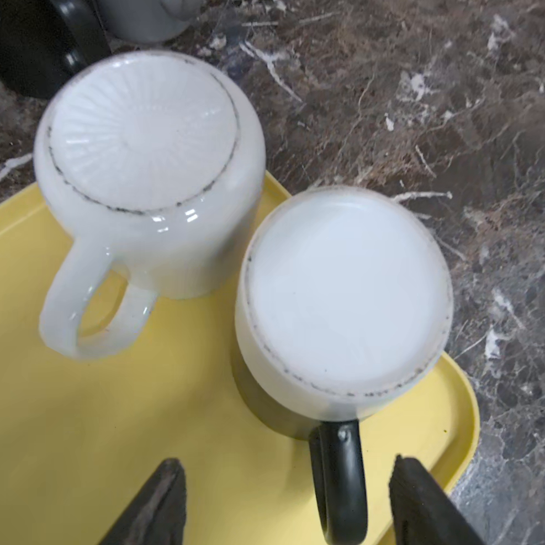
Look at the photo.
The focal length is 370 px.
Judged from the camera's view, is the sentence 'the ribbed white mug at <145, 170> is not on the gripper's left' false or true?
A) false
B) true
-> A
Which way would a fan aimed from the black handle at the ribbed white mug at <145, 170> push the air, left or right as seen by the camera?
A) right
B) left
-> B
